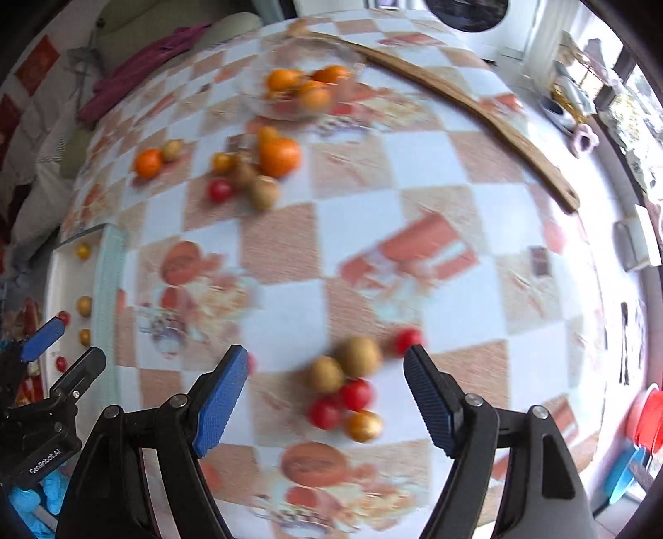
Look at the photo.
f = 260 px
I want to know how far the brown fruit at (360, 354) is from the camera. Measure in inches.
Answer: 5.9 inches
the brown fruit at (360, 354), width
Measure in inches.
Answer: 1.1 inches
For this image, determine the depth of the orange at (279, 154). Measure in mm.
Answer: 181 millimetres
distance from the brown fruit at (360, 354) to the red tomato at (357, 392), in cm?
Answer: 2.5 centimetres
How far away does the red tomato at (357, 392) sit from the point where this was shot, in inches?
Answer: 5.9 inches
